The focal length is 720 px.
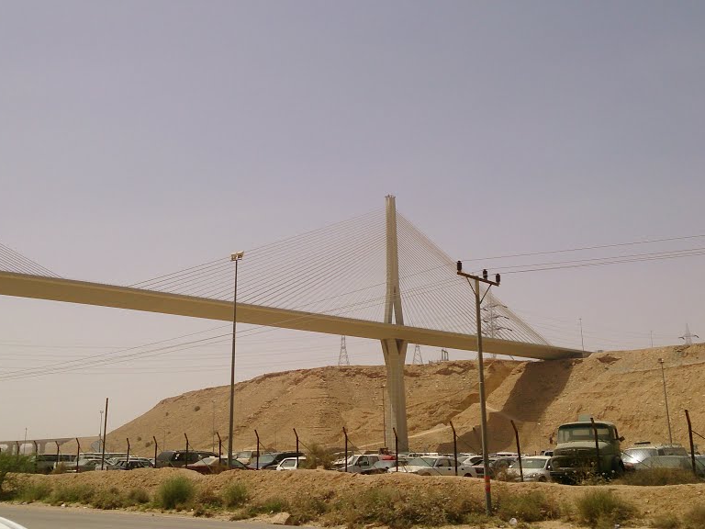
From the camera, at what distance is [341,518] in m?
22.2

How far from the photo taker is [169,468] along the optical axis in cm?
3212

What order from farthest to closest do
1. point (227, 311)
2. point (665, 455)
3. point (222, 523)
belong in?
point (227, 311)
point (665, 455)
point (222, 523)

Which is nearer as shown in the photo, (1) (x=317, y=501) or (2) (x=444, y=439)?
(1) (x=317, y=501)

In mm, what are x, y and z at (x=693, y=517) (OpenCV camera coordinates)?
(8599, 6395, 18652)

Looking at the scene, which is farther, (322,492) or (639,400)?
(639,400)

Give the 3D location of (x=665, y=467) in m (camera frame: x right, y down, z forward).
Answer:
(11.03, 7.20, 26.04)

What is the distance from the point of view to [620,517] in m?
20.0

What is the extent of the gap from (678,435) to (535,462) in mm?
34954

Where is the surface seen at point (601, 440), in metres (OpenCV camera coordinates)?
(9.73, 6.89, 28.67)

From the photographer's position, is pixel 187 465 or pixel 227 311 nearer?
pixel 187 465

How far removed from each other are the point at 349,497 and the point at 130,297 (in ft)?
125

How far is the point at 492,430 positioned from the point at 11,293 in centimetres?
4617

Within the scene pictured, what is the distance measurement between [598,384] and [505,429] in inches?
405

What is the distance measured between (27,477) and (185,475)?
383 inches

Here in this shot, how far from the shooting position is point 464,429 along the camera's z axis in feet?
237

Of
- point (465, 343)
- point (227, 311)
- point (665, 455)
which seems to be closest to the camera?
point (665, 455)

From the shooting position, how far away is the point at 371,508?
2218 centimetres

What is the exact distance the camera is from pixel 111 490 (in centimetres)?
3002

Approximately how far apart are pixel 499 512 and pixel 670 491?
473cm

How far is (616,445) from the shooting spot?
29.3 m

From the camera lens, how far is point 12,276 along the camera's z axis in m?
50.7

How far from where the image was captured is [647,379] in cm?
6901
